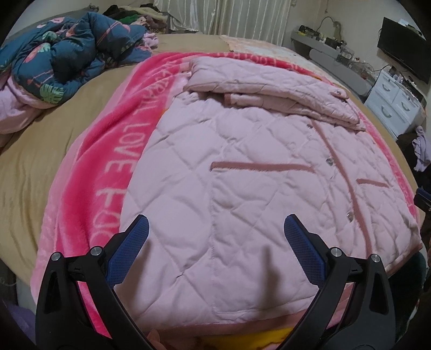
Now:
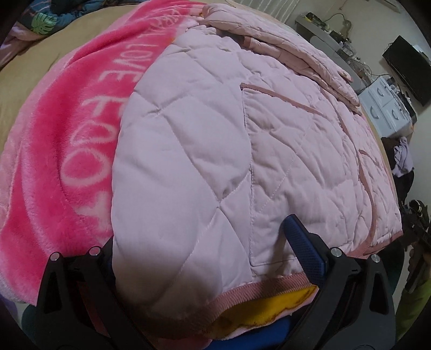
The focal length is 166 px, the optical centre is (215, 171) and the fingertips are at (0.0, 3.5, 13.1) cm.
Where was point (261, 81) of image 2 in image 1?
[234, 150]
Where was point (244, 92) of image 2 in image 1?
[213, 173]
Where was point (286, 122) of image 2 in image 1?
[247, 197]
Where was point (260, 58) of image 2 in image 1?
[241, 114]
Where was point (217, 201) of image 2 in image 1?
[180, 271]
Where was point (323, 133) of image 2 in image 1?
[294, 192]
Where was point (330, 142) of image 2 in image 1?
[301, 200]
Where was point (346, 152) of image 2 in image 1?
[331, 197]
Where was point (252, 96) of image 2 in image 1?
[219, 176]
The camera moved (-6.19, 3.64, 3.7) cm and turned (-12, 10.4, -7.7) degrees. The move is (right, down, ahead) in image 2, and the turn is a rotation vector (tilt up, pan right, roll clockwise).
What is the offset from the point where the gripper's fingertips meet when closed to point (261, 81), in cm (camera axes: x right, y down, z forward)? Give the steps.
Match in image 1: (234, 150)
Lens distortion: too large to triangulate
Depth ≈ 17.2 cm
Right of the camera ≈ 5.5 cm
Down from the camera ≈ -10.8 cm
From the fingertips = (right, down, depth) - fingertips = (5.5, -10.8, 17.2) - (0.0, 3.5, 13.1) = (5.5, -14.3, 4.1) cm
Is that point where the fingertips would close? no
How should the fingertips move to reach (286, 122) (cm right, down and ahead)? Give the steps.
Match in image 1: (247, 197)
Lens distortion: too large to triangulate
Depth ≈ 13.6 cm
Right of the camera ≈ 6.5 cm
Down from the camera ≈ -4.4 cm
From the fingertips = (right, down, depth) - fingertips = (6.5, -4.4, 13.6) - (0.0, 3.5, 13.1) = (6.5, -7.9, 0.5) cm
Is that point where the fingertips would close? no
